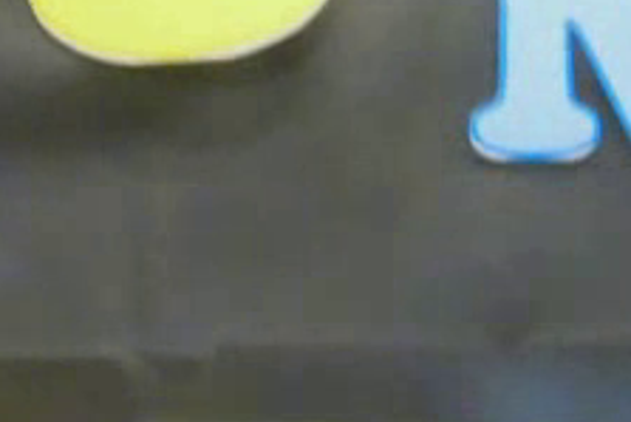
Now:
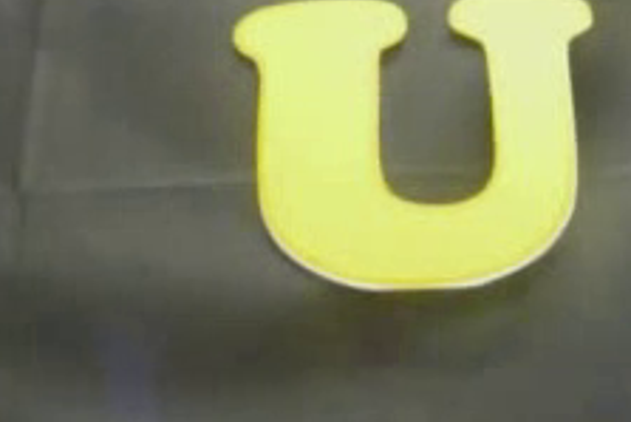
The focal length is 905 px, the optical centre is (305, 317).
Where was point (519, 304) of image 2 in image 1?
[289, 85]
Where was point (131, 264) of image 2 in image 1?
out of view
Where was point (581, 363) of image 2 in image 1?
[353, 145]
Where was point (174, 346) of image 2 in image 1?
out of view
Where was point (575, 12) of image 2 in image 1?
out of view
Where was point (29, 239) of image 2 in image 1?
out of view
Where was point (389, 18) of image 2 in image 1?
out of view
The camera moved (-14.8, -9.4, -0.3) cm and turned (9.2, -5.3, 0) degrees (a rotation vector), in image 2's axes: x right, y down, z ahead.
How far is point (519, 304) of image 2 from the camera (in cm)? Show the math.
Match in image 1: (289, 85)
Lens distortion: too large to triangulate
Depth ≈ 82.5 cm
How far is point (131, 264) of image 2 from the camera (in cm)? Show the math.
Match in image 1: out of view, so can't triangulate
Depth ≈ 87.0 cm
